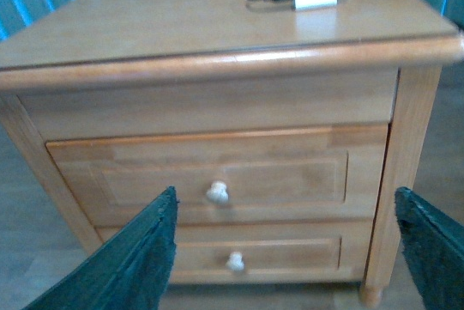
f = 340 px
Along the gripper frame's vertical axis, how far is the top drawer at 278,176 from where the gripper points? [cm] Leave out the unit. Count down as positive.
18.2
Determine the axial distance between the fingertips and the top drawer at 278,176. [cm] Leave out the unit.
22.9
